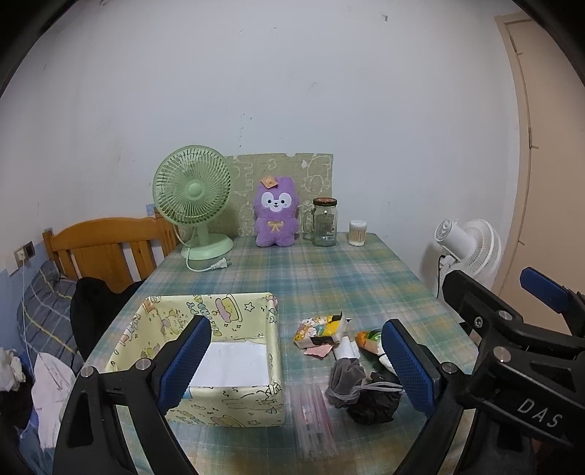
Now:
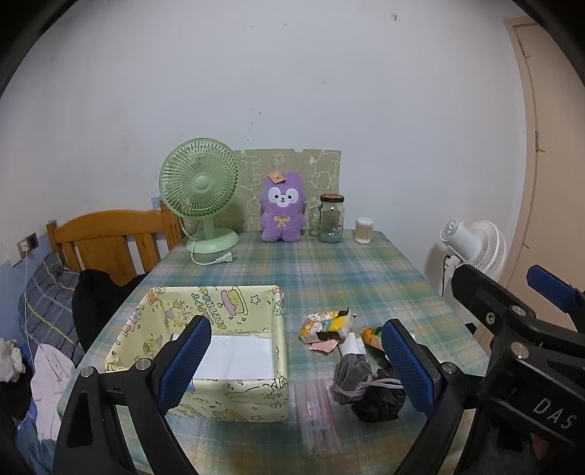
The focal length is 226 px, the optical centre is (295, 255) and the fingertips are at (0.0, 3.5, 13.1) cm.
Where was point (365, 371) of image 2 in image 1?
[358, 375]
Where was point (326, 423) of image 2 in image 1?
[321, 427]
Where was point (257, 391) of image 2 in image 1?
[252, 397]
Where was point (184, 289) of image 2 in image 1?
[179, 298]
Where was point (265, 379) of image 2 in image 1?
[259, 386]
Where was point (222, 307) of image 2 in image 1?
[217, 314]
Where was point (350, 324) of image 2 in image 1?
[344, 328]
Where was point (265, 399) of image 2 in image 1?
[261, 405]
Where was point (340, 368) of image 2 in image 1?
[334, 373]
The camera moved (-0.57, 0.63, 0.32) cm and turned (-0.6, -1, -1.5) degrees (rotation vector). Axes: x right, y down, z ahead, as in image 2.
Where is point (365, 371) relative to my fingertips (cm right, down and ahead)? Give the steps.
Match in image 1: (358, 375)
Lens distortion: too large to triangulate
Depth ≈ 22.0 cm
Right of the camera ≈ 7.8 cm
Down from the camera ≈ 13.0 cm
From the fingertips = (right, down, depth) − fingertips = (7.8, 13.0, 22.0) − (0.0, 3.5, 13.1) = (7.8, 9.5, 8.9) cm
If I closed now, would that point be between the fingertips? no
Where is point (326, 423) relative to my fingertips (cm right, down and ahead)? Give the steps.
Match in image 1: (321, 427)
Lens distortion: too large to triangulate
Depth ≈ 20.9 cm
Right of the camera ≈ 3.6 cm
Down from the camera ≈ 19.8 cm
From the fingertips = (right, down, depth) − fingertips = (3.6, 19.8, 20.9) − (0.0, 3.5, 13.1) = (3.6, 16.3, 7.8) cm
If I closed now, would that point be between the fingertips? no
